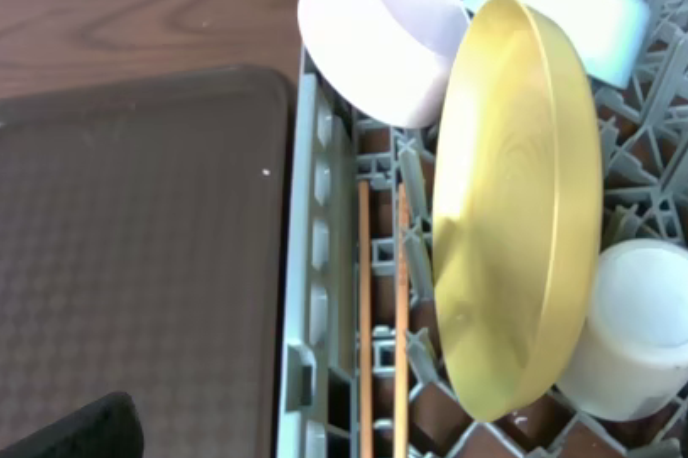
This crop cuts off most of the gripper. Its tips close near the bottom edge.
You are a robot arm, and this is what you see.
sideways alignment to the pale cup at (643, 325): 4 inches to the right.
forward reach from fingertips to the pale cup at (643, 325): 5 inches.
